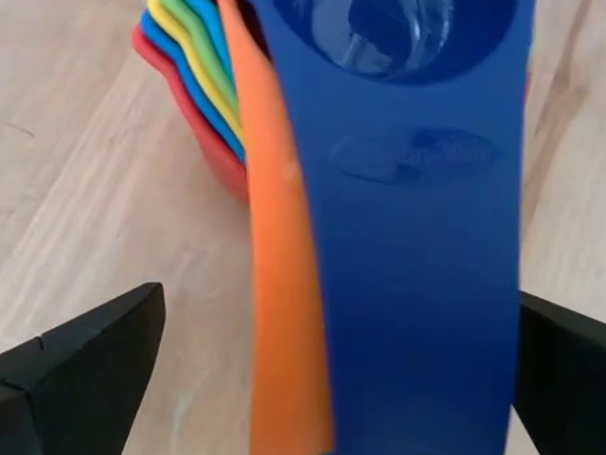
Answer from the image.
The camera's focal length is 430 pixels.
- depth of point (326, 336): 0.071 meters.
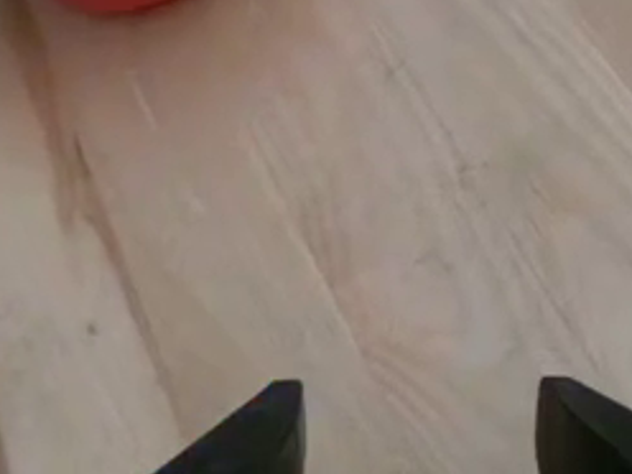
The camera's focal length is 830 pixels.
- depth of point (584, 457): 0.087 meters.
